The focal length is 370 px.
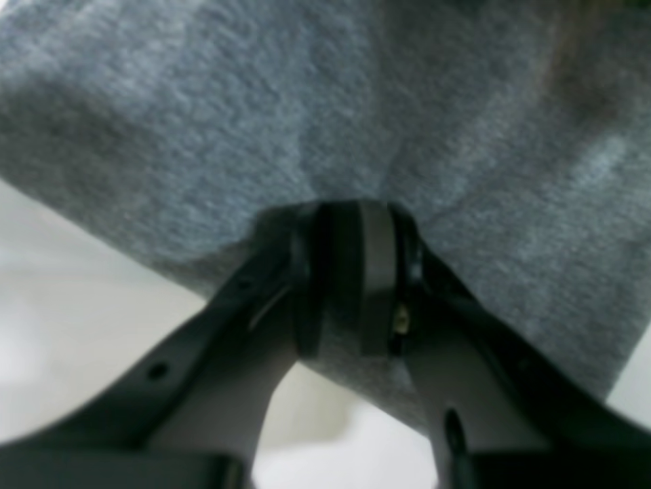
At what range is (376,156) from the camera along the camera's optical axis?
10.9cm

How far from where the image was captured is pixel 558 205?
11.0 centimetres

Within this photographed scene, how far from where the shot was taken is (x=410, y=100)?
0.348 feet

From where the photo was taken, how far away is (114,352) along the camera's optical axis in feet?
0.364

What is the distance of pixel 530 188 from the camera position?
11.1 centimetres

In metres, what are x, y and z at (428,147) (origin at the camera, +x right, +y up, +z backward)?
(0.031, 0.029, -0.108)

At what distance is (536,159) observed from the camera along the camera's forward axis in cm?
11.1

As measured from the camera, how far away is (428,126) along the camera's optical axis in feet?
0.353

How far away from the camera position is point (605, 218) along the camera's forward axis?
11.0 cm

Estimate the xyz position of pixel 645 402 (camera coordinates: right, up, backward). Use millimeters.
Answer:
(129, -64, -137)

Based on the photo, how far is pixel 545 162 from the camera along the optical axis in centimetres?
11.0

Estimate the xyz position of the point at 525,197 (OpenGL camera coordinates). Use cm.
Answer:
(6.3, 1.4, -11.1)
